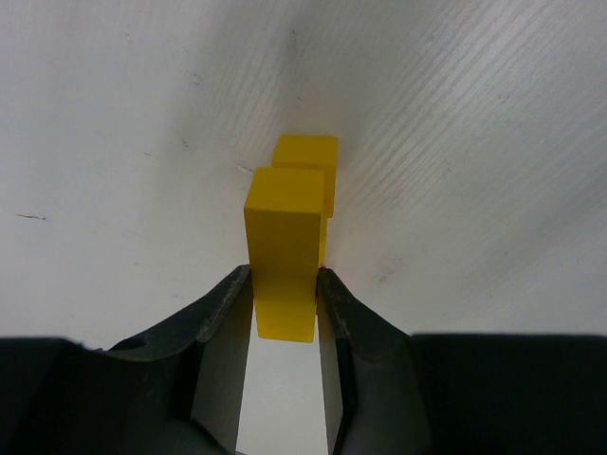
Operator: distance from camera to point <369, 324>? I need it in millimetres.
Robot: Roughly 87 millimetres.
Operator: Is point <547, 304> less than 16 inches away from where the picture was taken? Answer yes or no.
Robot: yes
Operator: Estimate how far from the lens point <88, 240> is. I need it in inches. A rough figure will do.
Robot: Maybe 8 inches.
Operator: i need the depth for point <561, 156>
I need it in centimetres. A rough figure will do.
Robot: I'd say 15 centimetres.
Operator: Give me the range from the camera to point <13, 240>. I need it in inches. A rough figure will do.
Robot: Somewhere near 9 inches.
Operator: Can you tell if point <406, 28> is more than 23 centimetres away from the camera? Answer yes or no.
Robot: no
